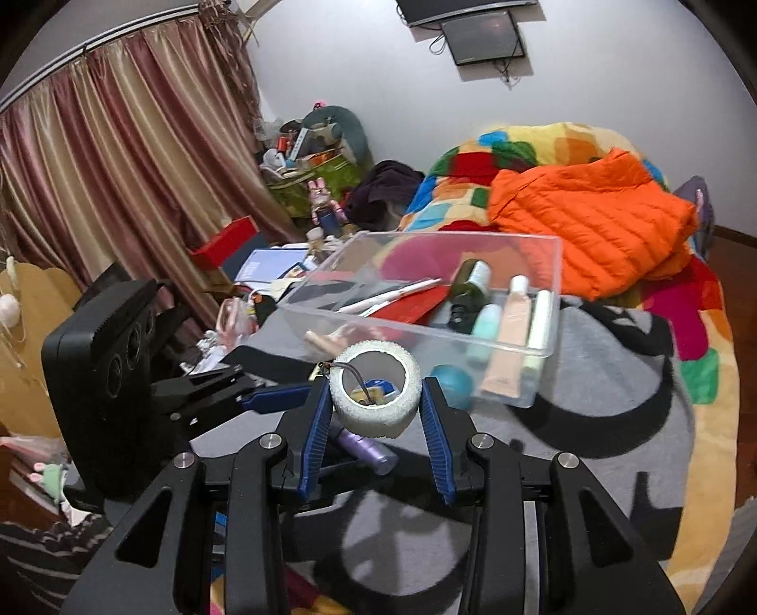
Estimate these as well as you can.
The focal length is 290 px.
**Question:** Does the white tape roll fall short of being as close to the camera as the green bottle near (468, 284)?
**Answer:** no

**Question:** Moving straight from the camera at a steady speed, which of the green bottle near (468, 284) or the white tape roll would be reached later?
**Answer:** the green bottle

